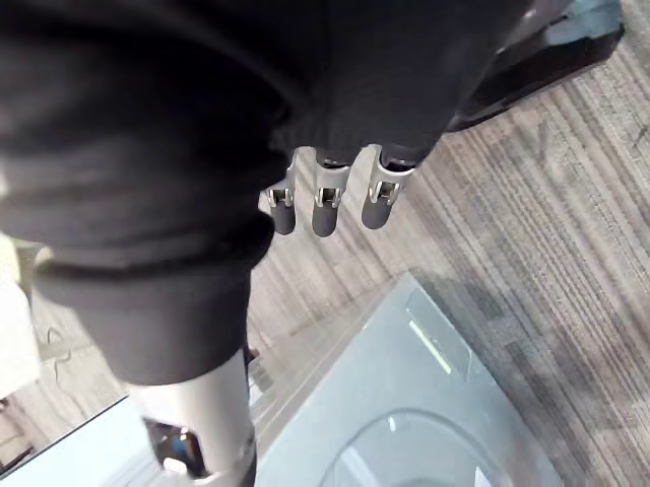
Measured from the camera, the spot at pixel [454, 135] is 45.3 centimetres away.
Measured from the camera, the spot at pixel [299, 113] is 6.6 centimetres away.
Measured from the camera, the spot at pixel [430, 113] is 7.6 centimetres away.
Measured from the camera, the spot at pixel [350, 56] is 5.8 centimetres away.
